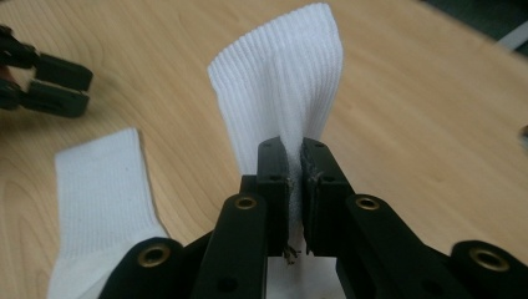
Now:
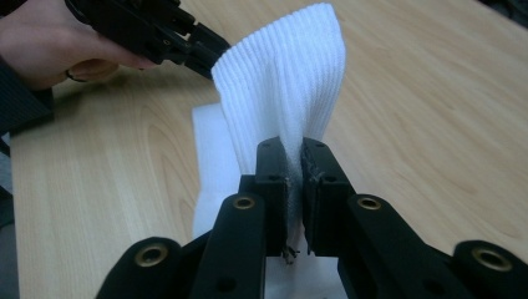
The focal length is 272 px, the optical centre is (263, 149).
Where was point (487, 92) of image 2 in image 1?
[387, 85]
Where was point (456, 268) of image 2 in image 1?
on the gripper
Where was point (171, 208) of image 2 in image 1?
[25, 283]
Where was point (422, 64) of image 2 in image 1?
hidden
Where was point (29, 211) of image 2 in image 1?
out of view
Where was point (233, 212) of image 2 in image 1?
on the gripper
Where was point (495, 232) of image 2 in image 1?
hidden
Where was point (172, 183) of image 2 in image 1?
[29, 251]
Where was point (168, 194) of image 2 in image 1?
[23, 266]
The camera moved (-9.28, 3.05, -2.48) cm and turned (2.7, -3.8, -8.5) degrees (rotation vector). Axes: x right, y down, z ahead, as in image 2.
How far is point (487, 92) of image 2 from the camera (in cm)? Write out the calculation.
Match in image 1: (387, 85)
Lens distortion: small
Without the rotation = (387, 85) rotated by (-2.7, 3.8, 8.5) degrees = (416, 117)
Shift in x = 416 - 487 = -71 px
Pixels from centre = 416 - 263 = 153 px
Depth = (focal length * move right - pixels from centre * move ahead) / shift = (272 * (-9.28) - 153 * (-2.48)) / (-71) = (-2524.16 - (-379.44)) / (-71) = -2144.72 / (-71) = 30.2 cm
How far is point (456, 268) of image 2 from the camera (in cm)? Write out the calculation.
Match in image 1: it moves with the camera, so can't triangulate
Estimated depth ≈ 5.5 cm
